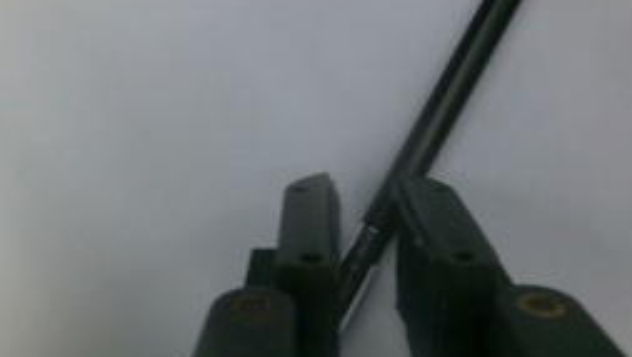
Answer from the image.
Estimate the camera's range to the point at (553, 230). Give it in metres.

0.111 metres

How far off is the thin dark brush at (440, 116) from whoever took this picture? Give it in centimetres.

11.3 centimetres

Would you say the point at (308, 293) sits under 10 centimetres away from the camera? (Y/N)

Y

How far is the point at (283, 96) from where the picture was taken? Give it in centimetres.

11.8 centimetres

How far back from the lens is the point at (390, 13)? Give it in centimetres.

11.7 centimetres

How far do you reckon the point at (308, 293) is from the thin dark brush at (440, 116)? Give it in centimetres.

5.6 centimetres

